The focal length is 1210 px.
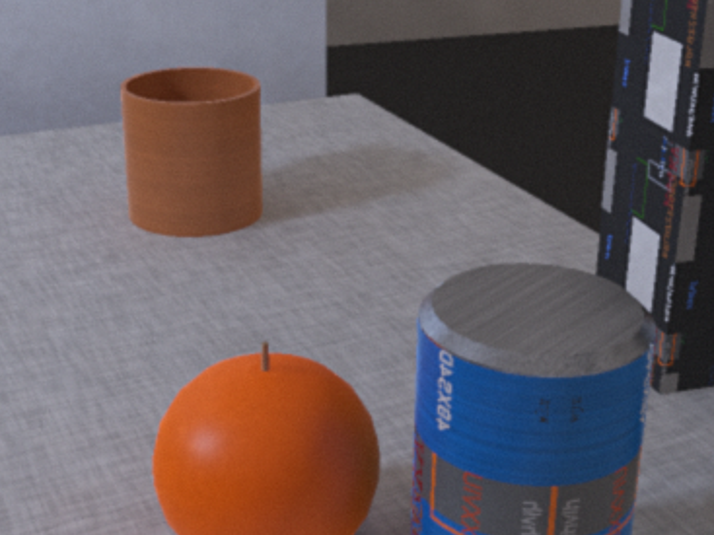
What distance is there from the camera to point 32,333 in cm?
59.8

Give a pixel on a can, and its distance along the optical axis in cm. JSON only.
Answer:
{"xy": [526, 454], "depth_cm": 35.8}

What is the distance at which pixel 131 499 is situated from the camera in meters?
0.472

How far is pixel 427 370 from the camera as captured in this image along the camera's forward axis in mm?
373

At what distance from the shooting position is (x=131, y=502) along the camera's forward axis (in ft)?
1.540

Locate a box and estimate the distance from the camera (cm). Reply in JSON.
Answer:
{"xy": [713, 139], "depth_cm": 50.1}

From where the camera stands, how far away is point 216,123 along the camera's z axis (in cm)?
68.8

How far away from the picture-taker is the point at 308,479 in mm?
393

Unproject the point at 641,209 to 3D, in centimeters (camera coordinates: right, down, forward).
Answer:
(12.8, -2.6, 54.5)

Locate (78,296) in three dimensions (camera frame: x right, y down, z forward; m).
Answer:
(-0.145, 0.015, 0.637)

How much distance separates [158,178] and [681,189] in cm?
31.6

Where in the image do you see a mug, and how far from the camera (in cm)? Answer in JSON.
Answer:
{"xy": [193, 150], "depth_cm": 69.1}

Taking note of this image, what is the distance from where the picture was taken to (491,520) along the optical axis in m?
0.371

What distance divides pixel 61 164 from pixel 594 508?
55.1 cm

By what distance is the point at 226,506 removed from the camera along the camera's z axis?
1.288 feet
